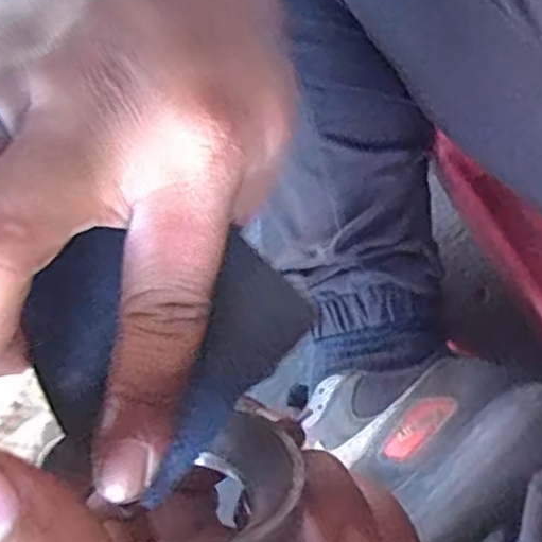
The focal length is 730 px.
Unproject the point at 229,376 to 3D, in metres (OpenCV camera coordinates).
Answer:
(-0.011, 0.028, 0.198)

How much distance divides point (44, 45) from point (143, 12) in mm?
25

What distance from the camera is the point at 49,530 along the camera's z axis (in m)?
0.134

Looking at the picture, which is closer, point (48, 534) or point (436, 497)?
point (48, 534)

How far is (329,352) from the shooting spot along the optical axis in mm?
485

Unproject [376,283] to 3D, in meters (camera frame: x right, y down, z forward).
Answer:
(0.067, 0.007, 0.473)

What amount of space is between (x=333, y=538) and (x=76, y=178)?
0.099 m

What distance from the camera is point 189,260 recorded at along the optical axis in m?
0.174

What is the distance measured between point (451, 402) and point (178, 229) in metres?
0.306

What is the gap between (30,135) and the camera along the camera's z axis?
0.156 meters

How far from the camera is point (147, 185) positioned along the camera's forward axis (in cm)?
16.9

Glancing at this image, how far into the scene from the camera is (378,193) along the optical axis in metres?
0.469

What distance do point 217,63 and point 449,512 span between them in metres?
0.328

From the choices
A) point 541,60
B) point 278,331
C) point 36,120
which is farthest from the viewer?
point 541,60

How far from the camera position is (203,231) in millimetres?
174

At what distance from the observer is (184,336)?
178 millimetres

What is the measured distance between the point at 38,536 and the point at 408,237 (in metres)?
0.377

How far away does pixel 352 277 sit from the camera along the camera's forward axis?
0.471 metres

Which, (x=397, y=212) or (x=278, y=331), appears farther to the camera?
(x=397, y=212)

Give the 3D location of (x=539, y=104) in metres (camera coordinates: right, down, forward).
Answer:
(0.153, -0.096, 0.414)

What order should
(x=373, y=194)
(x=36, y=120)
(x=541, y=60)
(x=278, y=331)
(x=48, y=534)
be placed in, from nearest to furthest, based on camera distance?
(x=48, y=534), (x=36, y=120), (x=278, y=331), (x=541, y=60), (x=373, y=194)

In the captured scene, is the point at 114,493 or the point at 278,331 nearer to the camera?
the point at 114,493

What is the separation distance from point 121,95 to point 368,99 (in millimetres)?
317
